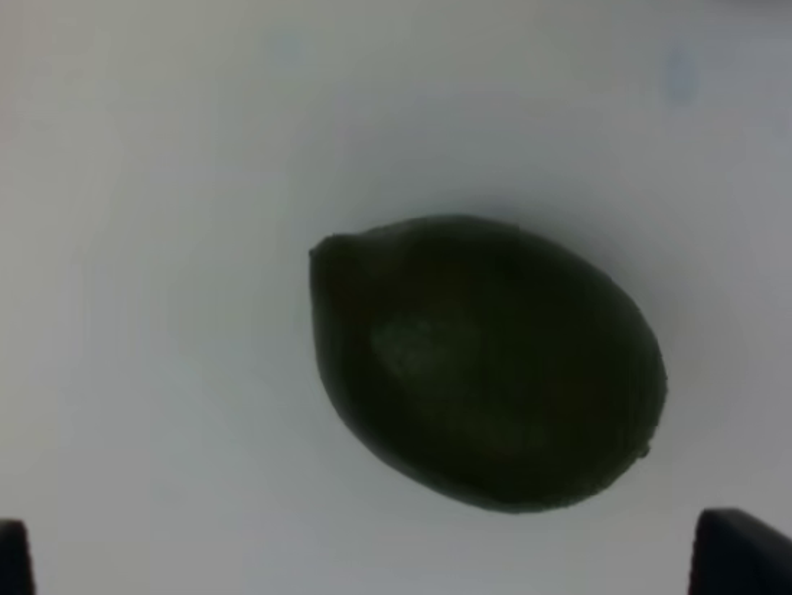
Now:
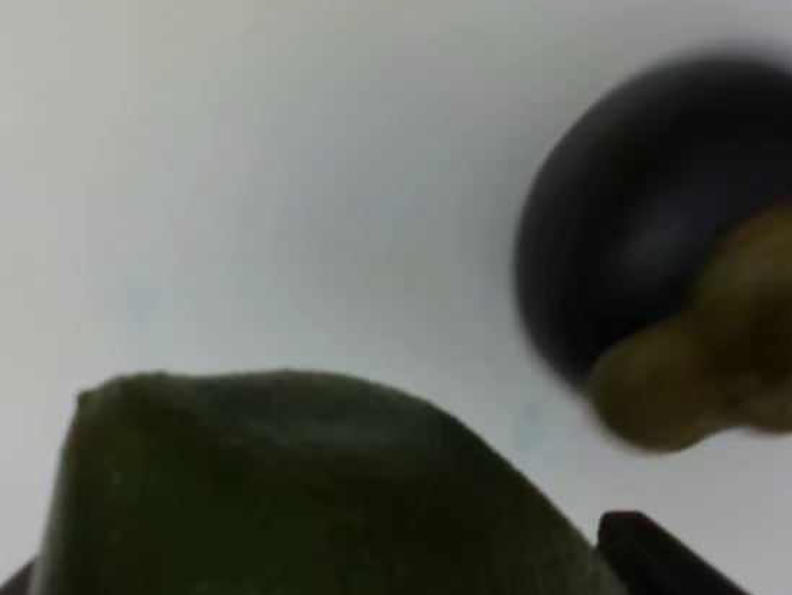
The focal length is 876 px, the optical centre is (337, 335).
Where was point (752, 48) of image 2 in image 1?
out of view
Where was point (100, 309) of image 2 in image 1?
[247, 66]
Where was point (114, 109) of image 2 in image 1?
out of view
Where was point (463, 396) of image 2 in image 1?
[607, 99]
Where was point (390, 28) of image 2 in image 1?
out of view
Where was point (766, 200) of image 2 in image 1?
out of view
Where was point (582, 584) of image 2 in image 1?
on the gripper
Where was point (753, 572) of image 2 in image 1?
out of view
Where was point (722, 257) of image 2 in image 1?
out of view
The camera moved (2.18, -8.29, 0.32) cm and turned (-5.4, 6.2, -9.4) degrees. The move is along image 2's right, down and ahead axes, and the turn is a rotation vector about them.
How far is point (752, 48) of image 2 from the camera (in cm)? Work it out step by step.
In image 1: out of view, so can't triangulate
Depth ≈ 18.7 cm
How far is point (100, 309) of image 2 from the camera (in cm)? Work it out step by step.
In image 1: (247, 66)
Lens distortion: small
Corrected for the turn = (247, 66) rotated by (5.4, -6.2, 9.4) degrees = (200, -52)
Parallax in y = -52 − 309 = -361 px
Pixels from centre = -52 − 335 = -387 px
Depth = (focal length × move down − pixels from centre × move ahead) ÷ parallax = (876 × (-8.29) − (-387) × 0.32) ÷ (-361) = (-7262.04 − (-123.84)) ÷ (-361) = -7138.2 ÷ (-361) = 19.8 cm
